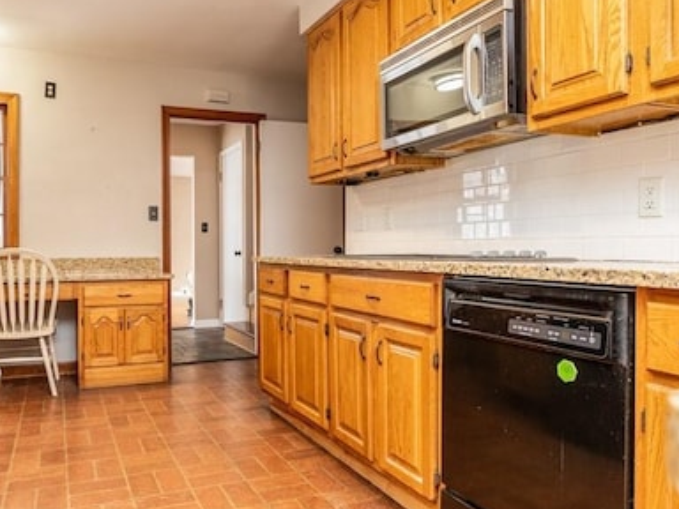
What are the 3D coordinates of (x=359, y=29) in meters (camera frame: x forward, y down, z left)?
(2.93, -1.14, -0.09)

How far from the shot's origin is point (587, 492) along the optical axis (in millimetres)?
1408

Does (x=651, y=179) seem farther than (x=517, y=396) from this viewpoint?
Yes

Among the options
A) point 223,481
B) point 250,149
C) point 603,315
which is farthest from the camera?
point 250,149

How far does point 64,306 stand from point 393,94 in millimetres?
2978

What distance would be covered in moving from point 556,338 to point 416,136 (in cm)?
121

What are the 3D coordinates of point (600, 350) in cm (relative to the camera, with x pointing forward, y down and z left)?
(138, 21, -57)

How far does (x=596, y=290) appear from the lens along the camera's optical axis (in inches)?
54.9

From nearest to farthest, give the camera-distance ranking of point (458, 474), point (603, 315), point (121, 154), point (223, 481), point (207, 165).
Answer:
point (603, 315) < point (458, 474) < point (223, 481) < point (121, 154) < point (207, 165)

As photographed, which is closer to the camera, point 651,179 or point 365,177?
point 651,179

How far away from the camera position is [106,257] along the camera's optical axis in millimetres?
4317

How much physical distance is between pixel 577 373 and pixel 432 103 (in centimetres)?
130

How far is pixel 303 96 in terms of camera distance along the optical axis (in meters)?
5.10

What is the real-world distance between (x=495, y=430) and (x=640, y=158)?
1.00m

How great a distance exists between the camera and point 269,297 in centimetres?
317

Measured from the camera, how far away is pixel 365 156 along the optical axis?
2.93m

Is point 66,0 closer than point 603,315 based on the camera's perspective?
No

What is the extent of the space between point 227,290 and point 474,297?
486 cm

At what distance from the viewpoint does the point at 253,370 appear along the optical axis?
14.5 ft

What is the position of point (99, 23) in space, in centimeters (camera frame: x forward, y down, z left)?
(363, -153, 159)

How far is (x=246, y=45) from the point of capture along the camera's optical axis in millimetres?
4158

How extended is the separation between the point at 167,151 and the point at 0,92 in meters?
1.28

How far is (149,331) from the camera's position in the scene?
391 centimetres
